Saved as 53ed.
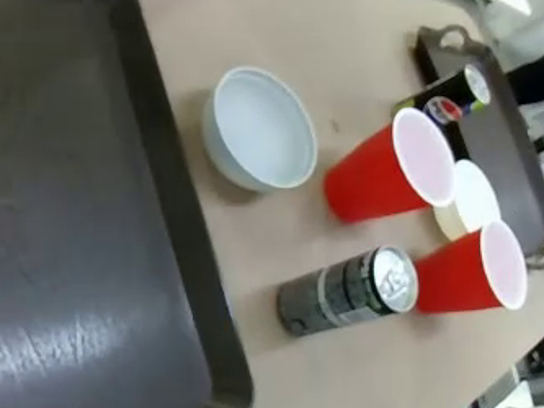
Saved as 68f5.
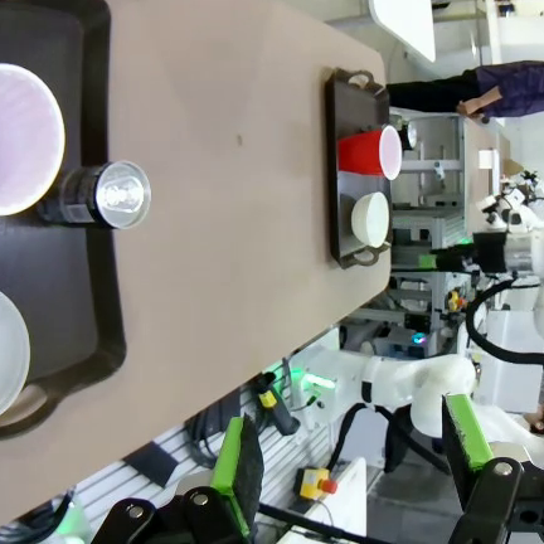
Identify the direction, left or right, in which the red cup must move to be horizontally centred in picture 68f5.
Left
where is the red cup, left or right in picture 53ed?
Right
